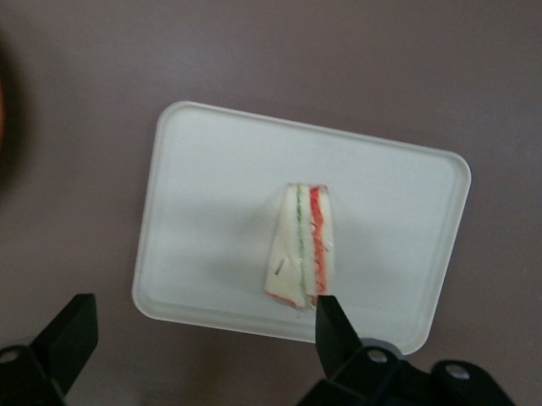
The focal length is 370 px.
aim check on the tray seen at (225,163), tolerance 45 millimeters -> yes
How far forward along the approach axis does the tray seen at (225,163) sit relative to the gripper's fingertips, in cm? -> 28.4 centimeters more.
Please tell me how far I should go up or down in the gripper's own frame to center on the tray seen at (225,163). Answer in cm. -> The gripper should go 2.6 centimeters up.
